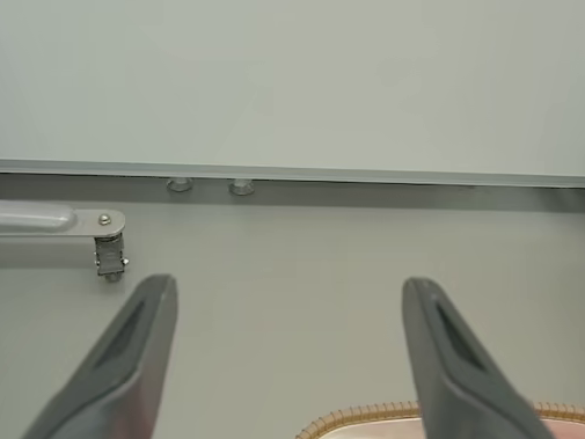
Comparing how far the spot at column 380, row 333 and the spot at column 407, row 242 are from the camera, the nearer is the spot at column 380, row 333.
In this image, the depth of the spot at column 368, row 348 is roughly 64.4 centimeters.
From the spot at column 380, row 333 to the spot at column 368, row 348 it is 2.8 centimeters.
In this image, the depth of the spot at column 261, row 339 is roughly 63.7 centimeters.
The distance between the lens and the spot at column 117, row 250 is 65.6 centimeters.
